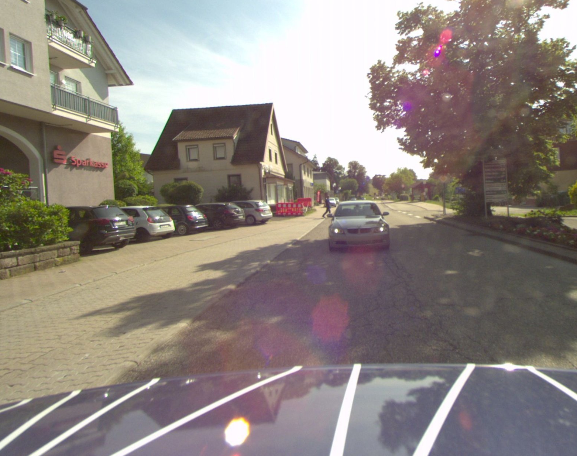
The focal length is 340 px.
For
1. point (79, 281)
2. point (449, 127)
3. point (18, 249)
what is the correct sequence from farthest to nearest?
point (449, 127) → point (18, 249) → point (79, 281)

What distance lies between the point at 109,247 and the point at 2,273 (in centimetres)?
454

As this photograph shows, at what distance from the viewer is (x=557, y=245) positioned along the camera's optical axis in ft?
23.7

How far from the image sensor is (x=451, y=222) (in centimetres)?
1546

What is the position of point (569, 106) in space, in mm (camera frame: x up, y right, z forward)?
(4693, 10902, 10800)

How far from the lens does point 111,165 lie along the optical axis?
2118 centimetres

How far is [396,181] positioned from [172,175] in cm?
4755

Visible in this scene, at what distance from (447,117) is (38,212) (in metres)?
13.8

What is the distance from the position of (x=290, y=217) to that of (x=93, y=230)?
16.4m

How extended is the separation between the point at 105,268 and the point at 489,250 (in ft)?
34.6

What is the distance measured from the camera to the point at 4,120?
51.0ft

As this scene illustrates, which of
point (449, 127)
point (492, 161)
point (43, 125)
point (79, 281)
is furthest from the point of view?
point (43, 125)

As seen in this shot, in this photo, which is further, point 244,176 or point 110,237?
point 244,176

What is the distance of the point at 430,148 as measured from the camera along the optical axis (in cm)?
1668

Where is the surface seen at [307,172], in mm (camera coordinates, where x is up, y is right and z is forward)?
(8050, 3052, 48255)

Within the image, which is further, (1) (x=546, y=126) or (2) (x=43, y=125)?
(2) (x=43, y=125)

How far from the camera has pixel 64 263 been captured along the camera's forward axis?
10.4 meters

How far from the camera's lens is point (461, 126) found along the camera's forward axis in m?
13.4

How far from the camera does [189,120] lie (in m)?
33.5

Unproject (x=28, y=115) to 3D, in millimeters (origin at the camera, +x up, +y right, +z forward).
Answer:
(4556, -9972, 15420)

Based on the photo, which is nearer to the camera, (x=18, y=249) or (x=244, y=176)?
(x=18, y=249)

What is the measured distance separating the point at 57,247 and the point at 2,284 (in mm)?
1723

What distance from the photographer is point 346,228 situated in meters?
9.31
